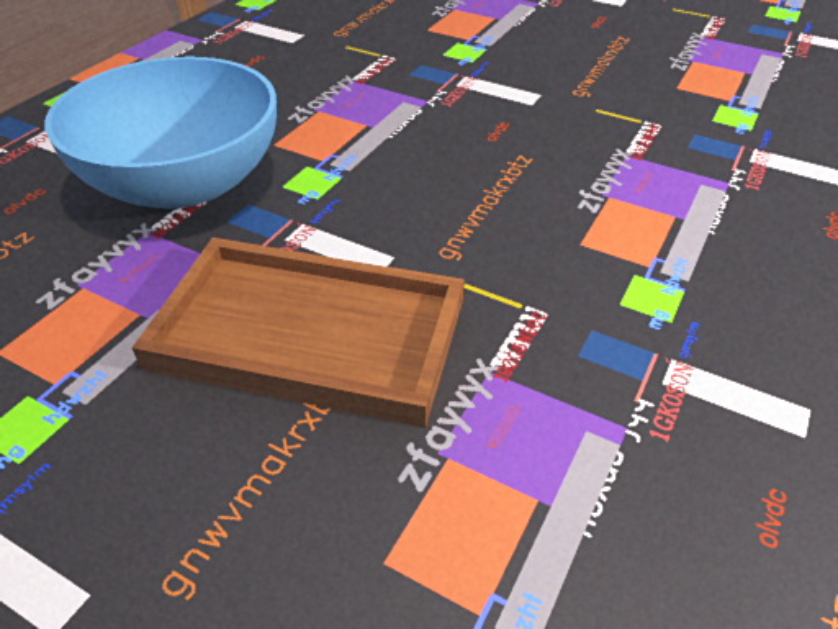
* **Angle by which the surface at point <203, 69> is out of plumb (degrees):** 8 degrees
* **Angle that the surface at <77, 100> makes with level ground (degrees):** 81 degrees
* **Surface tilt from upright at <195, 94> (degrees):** 27 degrees
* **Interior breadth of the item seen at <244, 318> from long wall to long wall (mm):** 63 mm
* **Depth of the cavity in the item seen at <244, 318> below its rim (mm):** 8 mm
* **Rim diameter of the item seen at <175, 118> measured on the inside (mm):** 108 mm
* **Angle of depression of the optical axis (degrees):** 45 degrees
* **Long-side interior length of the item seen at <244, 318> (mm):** 112 mm
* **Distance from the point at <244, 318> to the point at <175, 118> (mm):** 166 mm
